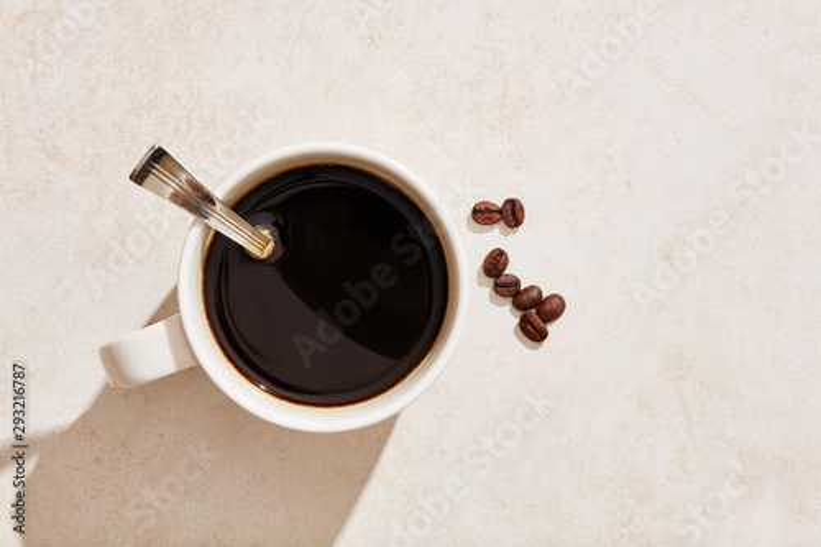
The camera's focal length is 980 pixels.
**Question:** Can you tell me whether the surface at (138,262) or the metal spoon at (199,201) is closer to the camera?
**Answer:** the metal spoon at (199,201)

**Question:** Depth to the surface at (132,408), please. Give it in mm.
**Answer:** 378 mm

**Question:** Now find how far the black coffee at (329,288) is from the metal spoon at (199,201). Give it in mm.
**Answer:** 64 mm

